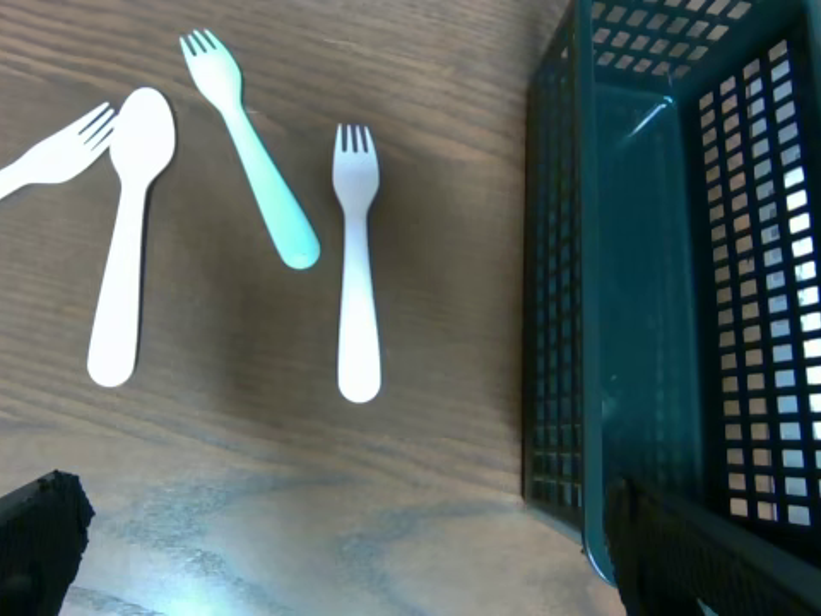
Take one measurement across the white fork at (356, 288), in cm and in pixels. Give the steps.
Actual size: about 15.9 cm
Opposite edges: (355, 125), (357, 402)
Size in pixels = sqrt((357 - 355)^2 + (402 - 125)^2) = 277 px
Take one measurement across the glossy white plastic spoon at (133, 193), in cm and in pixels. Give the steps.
Actual size: about 16.6 cm
Opposite edges: (99, 383), (153, 89)
Size in pixels = sqrt((153 - 99)^2 + (383 - 89)^2) = 299 px
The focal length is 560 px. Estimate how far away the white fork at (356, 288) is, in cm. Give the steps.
Distance from the camera = focal length * actual size / size in pixels = 560 * 15.9 / 277 = 32.1 cm
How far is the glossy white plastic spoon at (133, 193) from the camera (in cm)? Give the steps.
Distance from the camera = focal length * actual size / size in pixels = 560 * 16.6 / 299 = 31.1 cm
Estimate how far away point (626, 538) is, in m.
0.09
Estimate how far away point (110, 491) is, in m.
0.26
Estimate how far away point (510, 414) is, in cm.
29.6
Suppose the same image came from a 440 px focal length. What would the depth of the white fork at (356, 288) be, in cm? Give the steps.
Distance from the camera = focal length * actual size / size in pixels = 440 * 15.9 / 277 = 25.3 cm
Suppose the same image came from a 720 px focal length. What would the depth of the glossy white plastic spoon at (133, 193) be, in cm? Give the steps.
Distance from the camera = focal length * actual size / size in pixels = 720 * 16.6 / 299 = 40.0 cm
